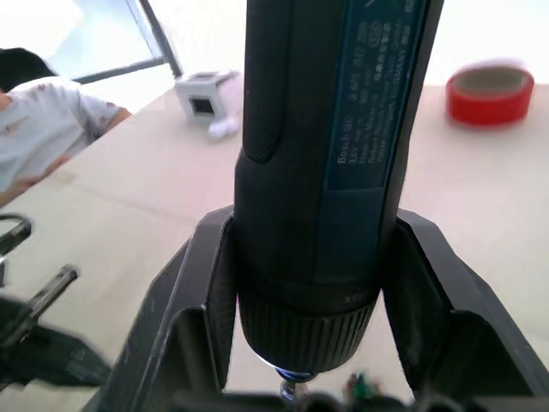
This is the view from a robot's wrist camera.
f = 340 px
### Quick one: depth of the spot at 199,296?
5.9 centimeters

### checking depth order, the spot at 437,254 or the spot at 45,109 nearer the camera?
the spot at 437,254

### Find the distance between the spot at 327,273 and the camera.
7.0 centimeters

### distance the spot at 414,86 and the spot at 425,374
5.4 centimeters

